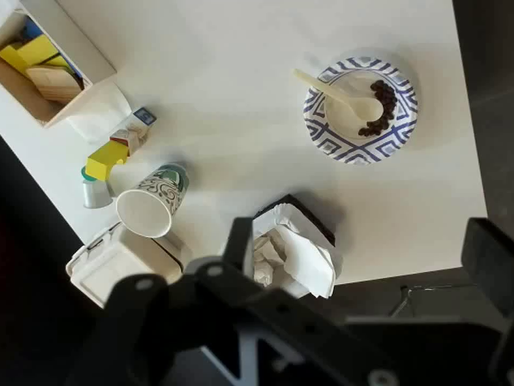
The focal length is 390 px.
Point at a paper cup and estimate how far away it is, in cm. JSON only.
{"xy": [148, 202], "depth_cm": 60.7}
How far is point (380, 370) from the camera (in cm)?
7.1
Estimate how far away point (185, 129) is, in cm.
63.3
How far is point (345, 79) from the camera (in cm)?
53.7
